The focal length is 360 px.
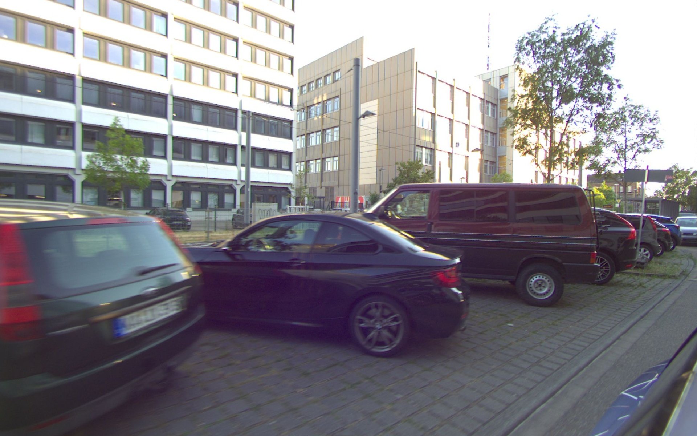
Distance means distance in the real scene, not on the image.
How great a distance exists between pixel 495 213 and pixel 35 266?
6.08 metres

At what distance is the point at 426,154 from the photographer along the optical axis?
164 feet

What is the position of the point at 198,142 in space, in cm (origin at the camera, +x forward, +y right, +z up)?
(3117, -1258, 596)

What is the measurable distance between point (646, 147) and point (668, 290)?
14592 millimetres

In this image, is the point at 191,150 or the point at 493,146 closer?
the point at 191,150

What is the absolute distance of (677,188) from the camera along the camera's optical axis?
3799 cm

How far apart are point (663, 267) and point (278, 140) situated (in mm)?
31264

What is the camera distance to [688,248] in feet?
53.0

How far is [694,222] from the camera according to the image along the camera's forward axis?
20117mm

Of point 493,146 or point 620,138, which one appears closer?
point 620,138

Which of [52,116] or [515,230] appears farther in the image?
[52,116]

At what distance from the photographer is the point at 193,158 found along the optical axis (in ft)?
101

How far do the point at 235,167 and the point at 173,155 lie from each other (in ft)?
19.8

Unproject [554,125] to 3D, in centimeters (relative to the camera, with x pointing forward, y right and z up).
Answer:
(1165, 682, 274)

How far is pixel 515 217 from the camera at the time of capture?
591 cm

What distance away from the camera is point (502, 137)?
2360 inches

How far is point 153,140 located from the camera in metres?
29.1

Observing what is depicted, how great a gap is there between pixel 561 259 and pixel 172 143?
100 feet

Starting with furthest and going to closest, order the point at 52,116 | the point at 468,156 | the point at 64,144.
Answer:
1. the point at 468,156
2. the point at 64,144
3. the point at 52,116

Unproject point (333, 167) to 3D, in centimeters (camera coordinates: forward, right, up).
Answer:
(5849, -177, 721)

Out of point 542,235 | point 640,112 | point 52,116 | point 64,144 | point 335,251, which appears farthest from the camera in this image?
point 64,144

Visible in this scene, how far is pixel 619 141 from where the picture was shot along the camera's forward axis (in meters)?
18.9

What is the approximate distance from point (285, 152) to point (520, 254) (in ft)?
108
